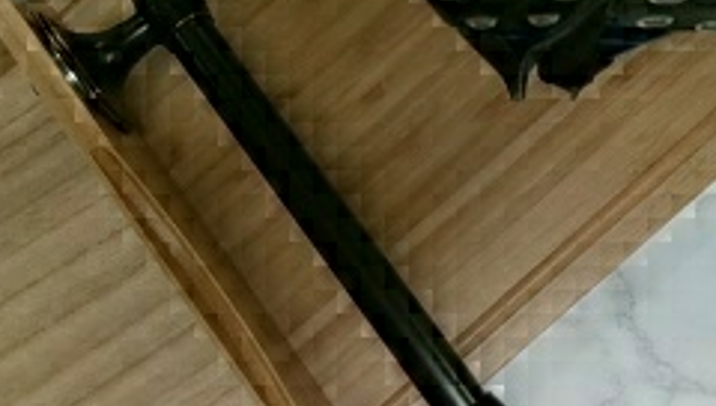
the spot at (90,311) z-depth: 17.1 inches
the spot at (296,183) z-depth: 15.0 inches
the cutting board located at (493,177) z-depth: 16.9 inches
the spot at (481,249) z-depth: 16.7 inches
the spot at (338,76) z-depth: 17.6 inches
